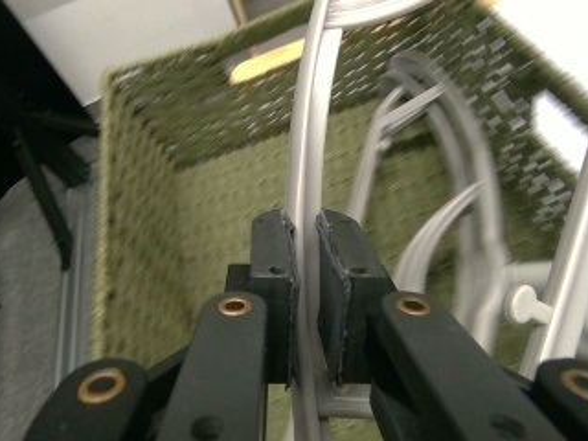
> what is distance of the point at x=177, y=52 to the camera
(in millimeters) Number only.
306
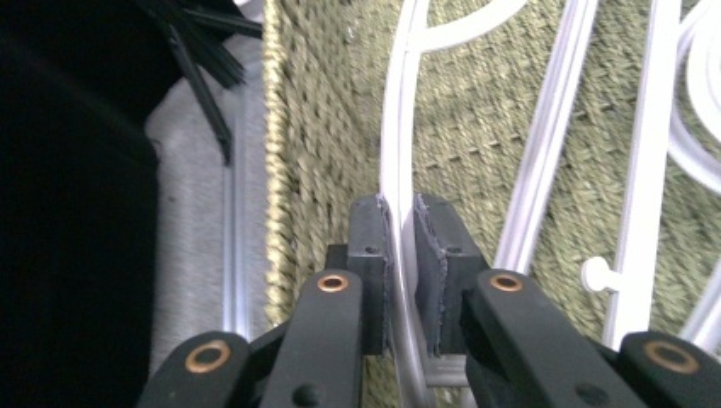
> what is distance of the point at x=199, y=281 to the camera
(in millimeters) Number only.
1090
